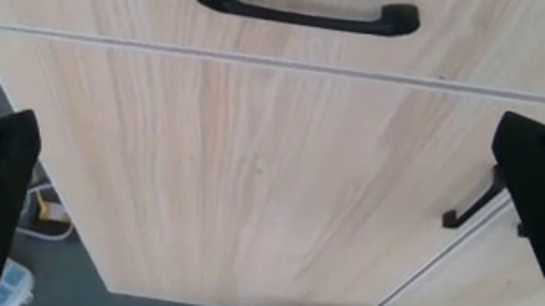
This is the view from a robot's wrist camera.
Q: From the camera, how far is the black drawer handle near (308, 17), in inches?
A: 13.2 in, roughly.
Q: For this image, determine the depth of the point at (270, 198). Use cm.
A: Around 59.0 cm.
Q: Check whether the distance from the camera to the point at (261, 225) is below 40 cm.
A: no
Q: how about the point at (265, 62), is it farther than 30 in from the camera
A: no
